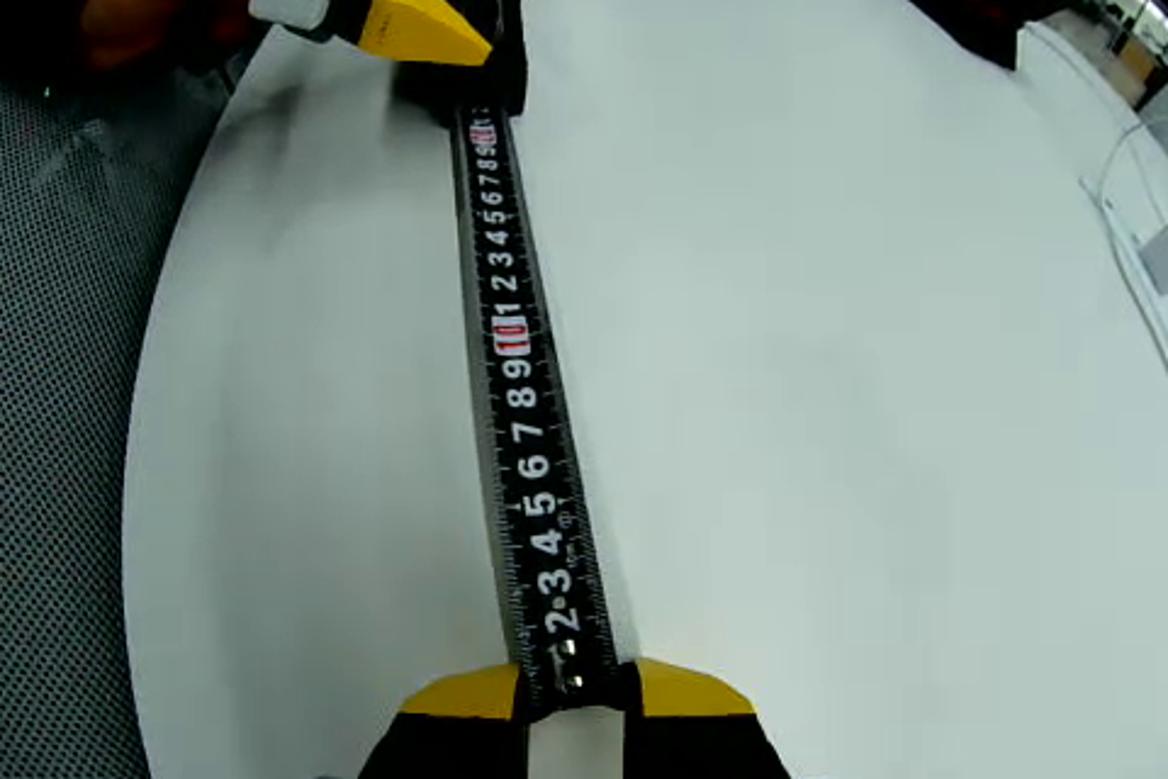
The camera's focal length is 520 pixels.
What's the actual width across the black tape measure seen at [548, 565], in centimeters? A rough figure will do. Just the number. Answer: 2
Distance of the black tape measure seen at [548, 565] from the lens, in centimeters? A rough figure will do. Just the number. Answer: 11
